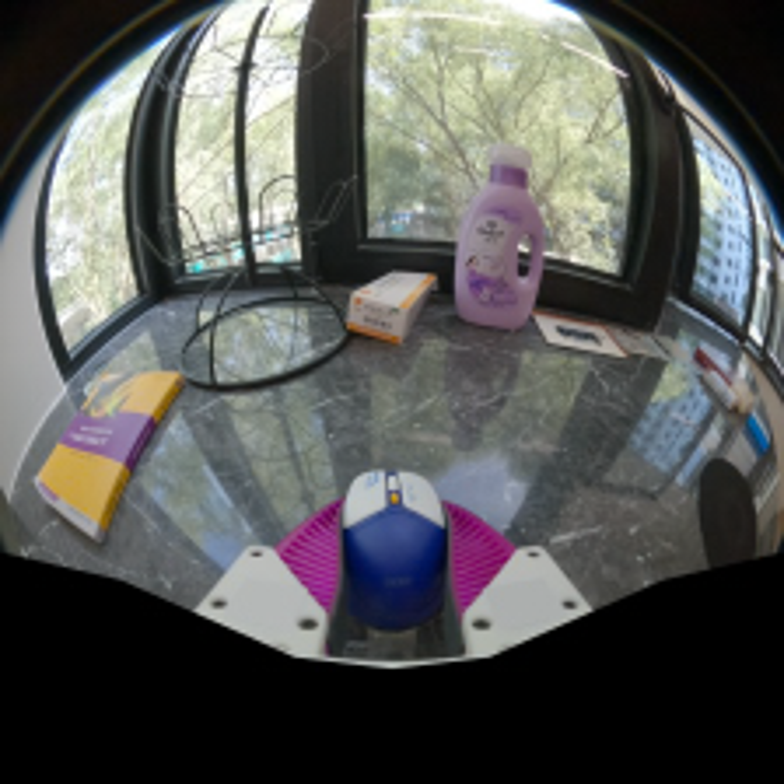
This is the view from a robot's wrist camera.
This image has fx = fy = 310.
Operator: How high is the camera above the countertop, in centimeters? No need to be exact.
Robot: 19
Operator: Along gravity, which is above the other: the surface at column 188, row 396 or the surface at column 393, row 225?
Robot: surface at column 393, row 225
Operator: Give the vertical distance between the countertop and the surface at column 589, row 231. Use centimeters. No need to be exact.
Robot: 17
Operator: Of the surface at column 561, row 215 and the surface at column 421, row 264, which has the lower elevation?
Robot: surface at column 421, row 264
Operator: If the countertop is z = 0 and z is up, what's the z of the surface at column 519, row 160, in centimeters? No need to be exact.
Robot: 25
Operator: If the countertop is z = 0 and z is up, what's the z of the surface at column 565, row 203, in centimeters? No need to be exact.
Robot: 21
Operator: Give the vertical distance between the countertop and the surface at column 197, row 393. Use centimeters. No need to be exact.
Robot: 0
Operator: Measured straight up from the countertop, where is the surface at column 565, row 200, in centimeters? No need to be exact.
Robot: 22
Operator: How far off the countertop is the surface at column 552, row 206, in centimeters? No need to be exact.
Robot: 20
